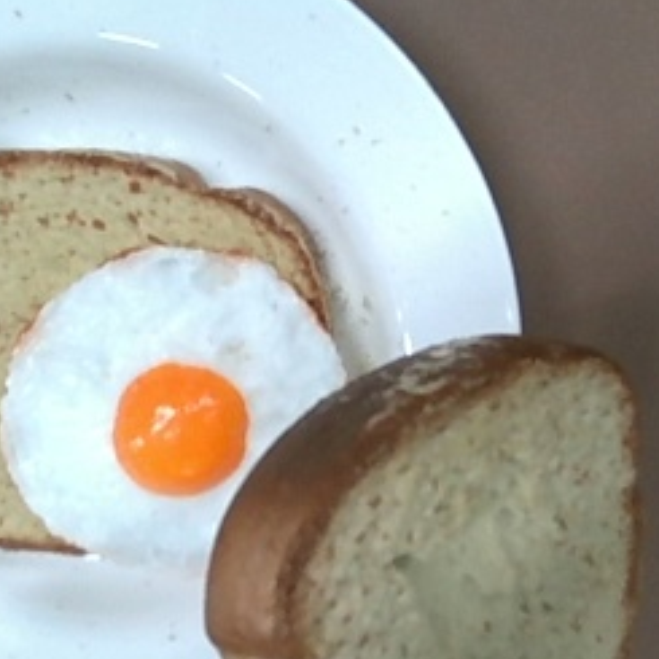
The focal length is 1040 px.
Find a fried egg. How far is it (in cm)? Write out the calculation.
Pixel: (170, 412)
Edge pixels: (49, 529), (256, 262)
Apparent span = sqrt((256 - 49)**2 + (529 - 262)**2) = 338 px
Real span ~ 9.0 cm
Depth = focal length * real span / apparent span = 1040 * 9.0 / 338 = 27.7 cm
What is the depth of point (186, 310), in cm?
26.3
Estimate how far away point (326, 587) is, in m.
0.151
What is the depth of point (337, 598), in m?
0.153
